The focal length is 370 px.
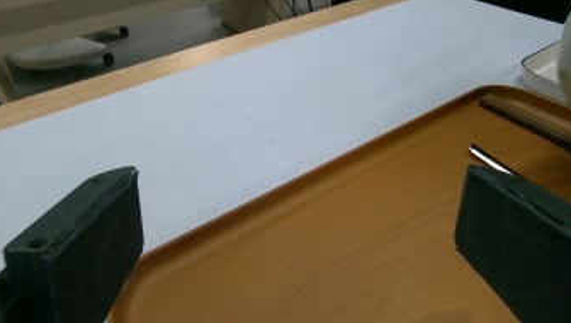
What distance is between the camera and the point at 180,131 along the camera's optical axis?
0.324 meters

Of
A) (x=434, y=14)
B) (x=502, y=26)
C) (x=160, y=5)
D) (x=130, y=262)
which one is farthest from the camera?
(x=160, y=5)

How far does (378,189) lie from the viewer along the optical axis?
0.266 metres

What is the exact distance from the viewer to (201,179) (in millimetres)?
278

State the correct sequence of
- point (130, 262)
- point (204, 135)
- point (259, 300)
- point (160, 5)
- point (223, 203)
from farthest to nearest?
1. point (160, 5)
2. point (204, 135)
3. point (223, 203)
4. point (259, 300)
5. point (130, 262)

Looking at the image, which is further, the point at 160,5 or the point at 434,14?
the point at 160,5

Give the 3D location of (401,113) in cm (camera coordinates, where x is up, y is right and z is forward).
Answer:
(4.4, 10.5, 34.4)

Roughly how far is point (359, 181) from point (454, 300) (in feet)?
0.325

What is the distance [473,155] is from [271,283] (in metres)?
0.188

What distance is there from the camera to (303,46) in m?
0.454

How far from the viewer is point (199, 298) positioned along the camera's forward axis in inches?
8.00

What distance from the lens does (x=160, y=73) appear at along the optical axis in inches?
17.65

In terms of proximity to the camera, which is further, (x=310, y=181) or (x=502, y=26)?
(x=502, y=26)

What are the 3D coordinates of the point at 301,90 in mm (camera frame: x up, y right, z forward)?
(71, 16, 376)

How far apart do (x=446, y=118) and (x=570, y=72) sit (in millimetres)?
119

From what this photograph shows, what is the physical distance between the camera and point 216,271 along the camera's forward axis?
0.216 metres

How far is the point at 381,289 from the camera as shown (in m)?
0.208

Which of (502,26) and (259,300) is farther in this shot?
(502,26)

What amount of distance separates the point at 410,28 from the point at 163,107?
0.336 meters

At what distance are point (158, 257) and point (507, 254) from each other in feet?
0.609

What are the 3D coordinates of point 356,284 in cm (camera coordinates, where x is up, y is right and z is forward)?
(-6.9, 3.9, 21.0)

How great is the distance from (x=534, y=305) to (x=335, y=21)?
545 mm

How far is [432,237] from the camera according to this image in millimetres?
235
